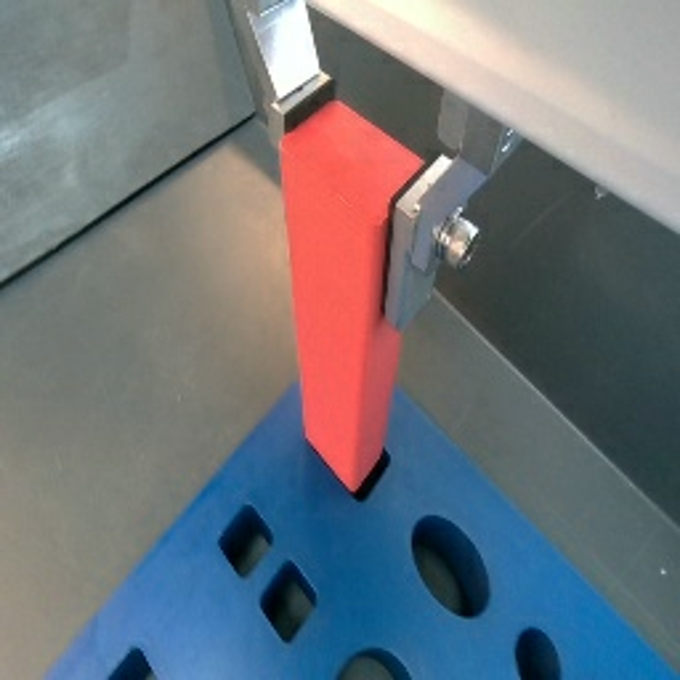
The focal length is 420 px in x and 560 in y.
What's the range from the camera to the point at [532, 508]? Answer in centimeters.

28.0 centimeters

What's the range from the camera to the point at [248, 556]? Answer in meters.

0.257 meters

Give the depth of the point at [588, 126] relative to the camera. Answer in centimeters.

6.7 centimeters

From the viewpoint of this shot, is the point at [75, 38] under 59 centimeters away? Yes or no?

Yes

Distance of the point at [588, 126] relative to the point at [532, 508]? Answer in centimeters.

25.8 centimeters

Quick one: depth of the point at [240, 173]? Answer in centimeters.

41.1 centimeters

